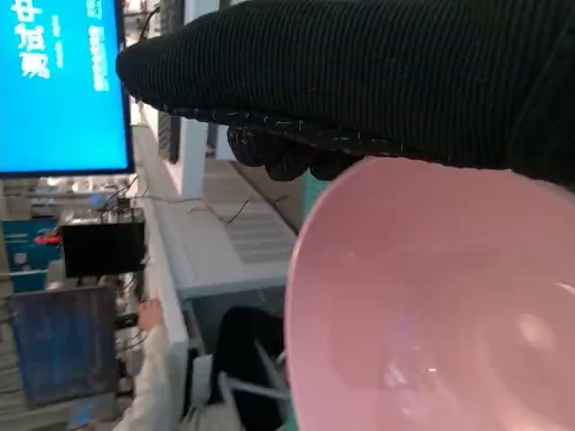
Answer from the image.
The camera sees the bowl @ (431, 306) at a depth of 0.179 metres.
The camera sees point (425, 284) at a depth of 0.178 metres.
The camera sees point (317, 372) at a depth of 0.179 metres.
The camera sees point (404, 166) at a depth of 0.140 metres.
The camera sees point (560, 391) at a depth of 0.135 metres.
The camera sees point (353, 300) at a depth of 0.184 metres.
